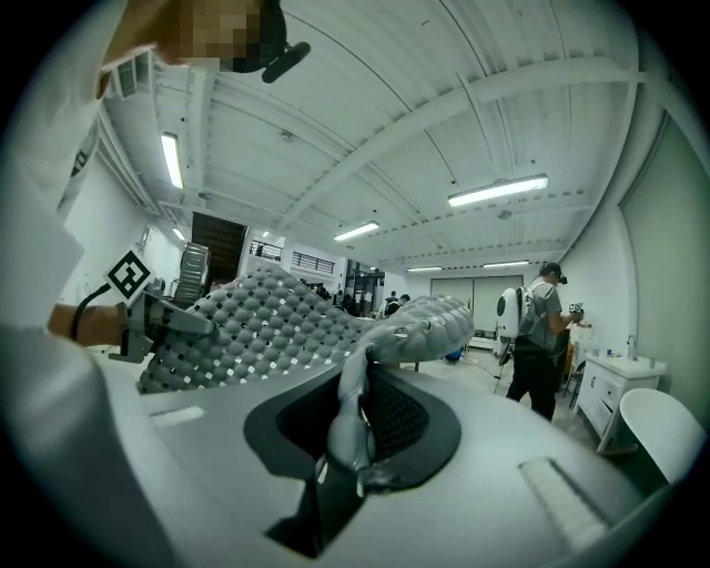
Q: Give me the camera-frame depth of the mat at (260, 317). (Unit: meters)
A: 0.31 m
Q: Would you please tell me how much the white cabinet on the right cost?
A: Can't tell from the photo
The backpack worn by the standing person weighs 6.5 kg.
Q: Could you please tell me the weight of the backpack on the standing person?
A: The backpack weighs 6.5 kg.
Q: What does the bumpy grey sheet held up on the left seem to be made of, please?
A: Rubber or soft plastic
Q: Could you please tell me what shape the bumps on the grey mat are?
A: Rounded, like pebbles
